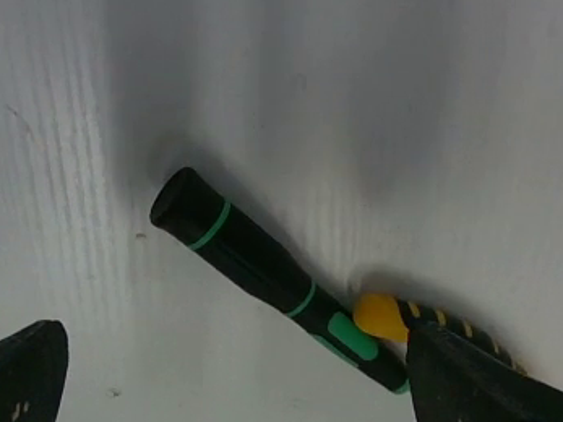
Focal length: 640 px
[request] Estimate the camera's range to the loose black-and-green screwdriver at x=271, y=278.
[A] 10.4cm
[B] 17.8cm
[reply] B
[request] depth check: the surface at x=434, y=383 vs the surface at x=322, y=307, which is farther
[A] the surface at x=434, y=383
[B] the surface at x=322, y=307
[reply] B
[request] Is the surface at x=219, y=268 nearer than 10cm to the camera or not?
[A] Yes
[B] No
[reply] B
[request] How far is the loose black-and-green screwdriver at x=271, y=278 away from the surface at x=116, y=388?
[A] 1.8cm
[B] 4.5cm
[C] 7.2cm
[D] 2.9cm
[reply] C
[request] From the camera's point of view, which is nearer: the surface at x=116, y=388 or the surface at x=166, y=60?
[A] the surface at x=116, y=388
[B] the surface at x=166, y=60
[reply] B
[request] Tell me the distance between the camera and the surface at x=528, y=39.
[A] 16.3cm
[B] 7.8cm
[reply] A
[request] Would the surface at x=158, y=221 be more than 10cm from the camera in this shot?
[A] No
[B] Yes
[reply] B
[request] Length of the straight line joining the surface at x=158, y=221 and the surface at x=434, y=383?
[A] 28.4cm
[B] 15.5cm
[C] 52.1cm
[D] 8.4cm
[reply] D
